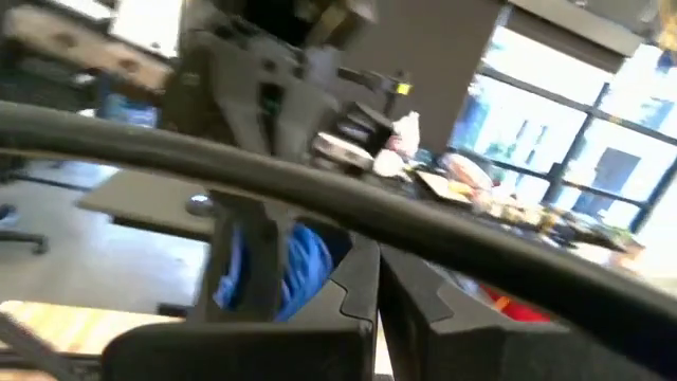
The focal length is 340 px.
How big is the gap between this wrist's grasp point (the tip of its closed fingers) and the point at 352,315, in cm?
5.0

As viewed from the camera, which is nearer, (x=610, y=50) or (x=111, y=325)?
(x=111, y=325)

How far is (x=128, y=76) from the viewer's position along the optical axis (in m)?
0.141

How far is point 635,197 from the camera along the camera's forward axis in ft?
13.144

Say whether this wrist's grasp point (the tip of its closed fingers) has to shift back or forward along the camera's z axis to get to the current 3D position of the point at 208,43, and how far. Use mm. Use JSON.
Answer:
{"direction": "forward", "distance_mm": 20}

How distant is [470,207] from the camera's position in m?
2.058

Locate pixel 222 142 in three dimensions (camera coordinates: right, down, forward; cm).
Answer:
(-4.8, -1.9, 13.4)

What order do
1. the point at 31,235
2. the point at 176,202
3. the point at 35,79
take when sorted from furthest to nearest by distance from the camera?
the point at 31,235
the point at 176,202
the point at 35,79

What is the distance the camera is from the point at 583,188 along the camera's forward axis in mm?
3894

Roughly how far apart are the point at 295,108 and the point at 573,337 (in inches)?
5.25

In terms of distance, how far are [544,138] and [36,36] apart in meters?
4.243

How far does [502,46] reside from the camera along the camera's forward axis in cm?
326.9

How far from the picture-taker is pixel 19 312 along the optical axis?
1.980ft

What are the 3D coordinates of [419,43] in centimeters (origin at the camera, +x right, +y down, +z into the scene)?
(66.2, -131.1, 302.6)

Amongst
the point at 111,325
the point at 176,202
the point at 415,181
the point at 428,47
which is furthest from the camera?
the point at 428,47

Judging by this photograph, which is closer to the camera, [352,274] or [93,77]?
[352,274]

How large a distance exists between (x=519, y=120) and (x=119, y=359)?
4.069 m

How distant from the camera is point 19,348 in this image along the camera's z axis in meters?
0.455

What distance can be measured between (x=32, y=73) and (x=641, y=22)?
14.919 ft

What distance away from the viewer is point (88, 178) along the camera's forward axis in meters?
2.473

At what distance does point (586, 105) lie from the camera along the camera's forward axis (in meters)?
3.582

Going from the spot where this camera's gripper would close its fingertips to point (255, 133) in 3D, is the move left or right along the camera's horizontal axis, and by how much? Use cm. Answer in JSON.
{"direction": "left", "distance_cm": 4.5}

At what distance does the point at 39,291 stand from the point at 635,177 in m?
5.320

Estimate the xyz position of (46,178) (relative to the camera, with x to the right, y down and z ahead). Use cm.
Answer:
(-203.2, -9.0, 229.8)

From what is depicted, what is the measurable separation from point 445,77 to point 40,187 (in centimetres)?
323.8

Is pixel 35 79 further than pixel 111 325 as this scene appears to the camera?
No

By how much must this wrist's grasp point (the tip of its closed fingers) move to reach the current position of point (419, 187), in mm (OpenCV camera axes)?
(484, -43, 2160)
